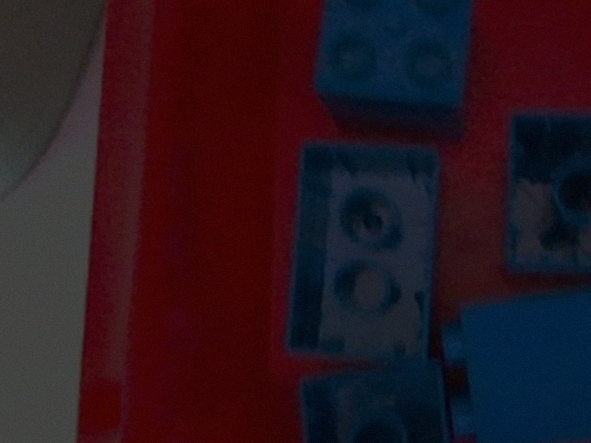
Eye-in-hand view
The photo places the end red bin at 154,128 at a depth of 154mm.
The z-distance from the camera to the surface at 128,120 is 151mm.
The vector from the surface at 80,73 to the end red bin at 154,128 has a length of 93mm.
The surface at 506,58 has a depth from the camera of 213mm.
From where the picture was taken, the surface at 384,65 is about 182mm away.
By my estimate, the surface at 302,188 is 197mm from the camera.
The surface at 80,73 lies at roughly 238mm from the camera.
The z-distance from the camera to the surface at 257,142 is 208mm.
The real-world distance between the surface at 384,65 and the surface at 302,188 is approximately 34mm.
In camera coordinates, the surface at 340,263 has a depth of 197mm.
